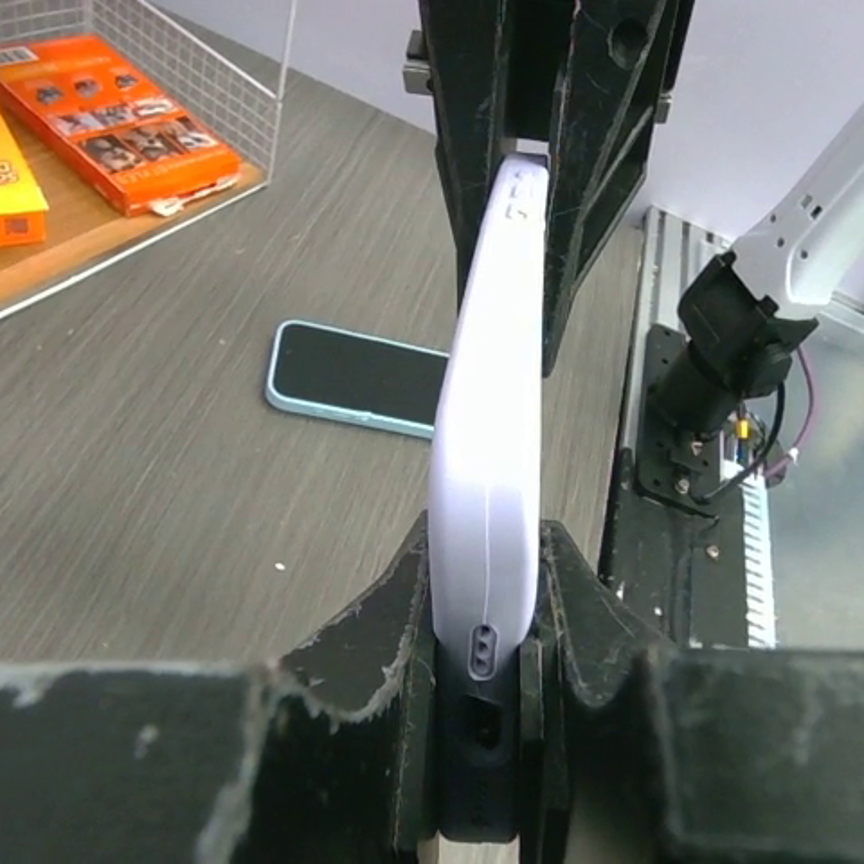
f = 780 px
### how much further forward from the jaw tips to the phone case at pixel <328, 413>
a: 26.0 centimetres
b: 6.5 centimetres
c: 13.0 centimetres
a

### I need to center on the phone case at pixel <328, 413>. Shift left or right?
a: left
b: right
a

